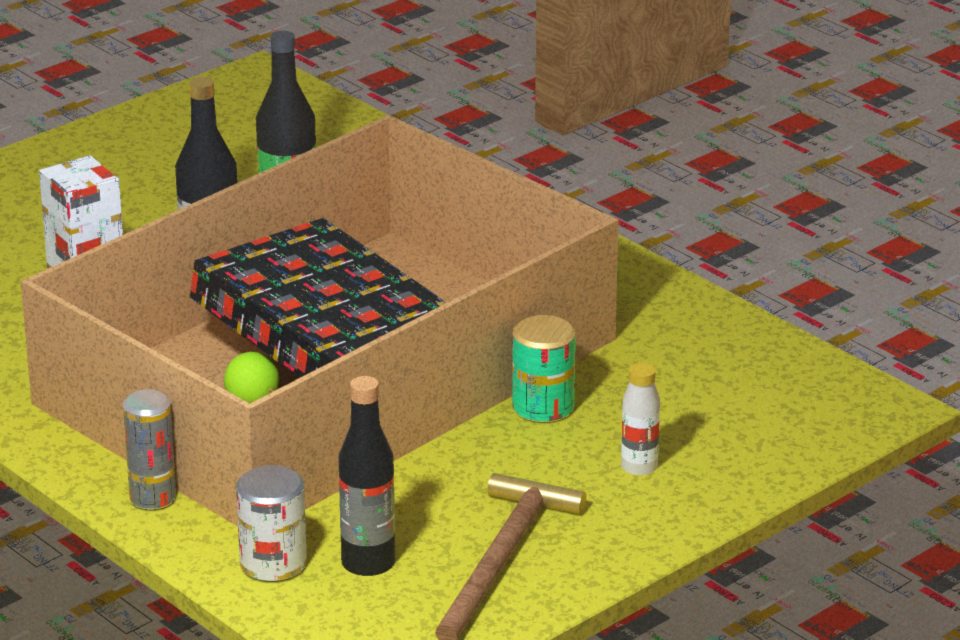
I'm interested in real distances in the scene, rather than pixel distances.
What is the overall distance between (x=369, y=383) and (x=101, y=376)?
1.354 ft

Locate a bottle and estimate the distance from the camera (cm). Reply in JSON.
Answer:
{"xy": [640, 421], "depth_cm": 354.9}

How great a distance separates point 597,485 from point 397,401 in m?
0.250

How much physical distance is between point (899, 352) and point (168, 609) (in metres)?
1.354

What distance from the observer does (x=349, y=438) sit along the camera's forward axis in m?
3.345

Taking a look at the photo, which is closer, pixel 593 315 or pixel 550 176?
pixel 593 315

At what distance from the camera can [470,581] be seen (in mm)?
3362

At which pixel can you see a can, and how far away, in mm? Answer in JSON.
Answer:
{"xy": [149, 449], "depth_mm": 3477}

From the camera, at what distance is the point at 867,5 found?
6297mm

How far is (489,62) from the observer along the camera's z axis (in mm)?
6071

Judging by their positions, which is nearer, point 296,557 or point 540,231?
point 296,557

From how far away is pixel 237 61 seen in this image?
178.05 inches

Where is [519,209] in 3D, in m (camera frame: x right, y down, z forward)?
(0.049, -0.138, 3.872)

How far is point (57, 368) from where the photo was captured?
11.961ft

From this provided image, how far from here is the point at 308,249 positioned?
377.3cm

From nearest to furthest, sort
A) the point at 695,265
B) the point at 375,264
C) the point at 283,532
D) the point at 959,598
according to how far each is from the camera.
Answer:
1. the point at 283,532
2. the point at 375,264
3. the point at 959,598
4. the point at 695,265

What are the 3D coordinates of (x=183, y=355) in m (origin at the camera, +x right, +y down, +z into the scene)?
(-0.364, 0.044, 3.809)

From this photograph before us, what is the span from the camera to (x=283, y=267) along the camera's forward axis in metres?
3.728

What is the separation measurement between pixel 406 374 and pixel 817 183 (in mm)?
2207
